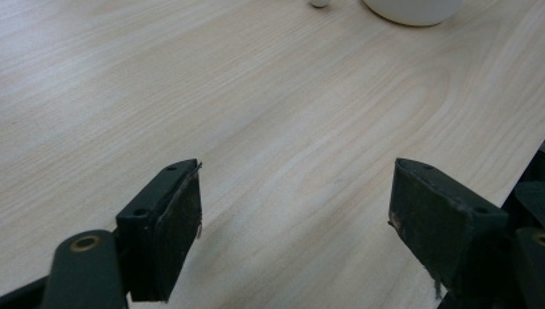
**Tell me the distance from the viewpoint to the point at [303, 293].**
Approx. 4.2 inches

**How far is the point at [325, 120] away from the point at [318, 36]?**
Approx. 2.7 inches

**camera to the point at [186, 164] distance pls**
Approx. 3.5 inches

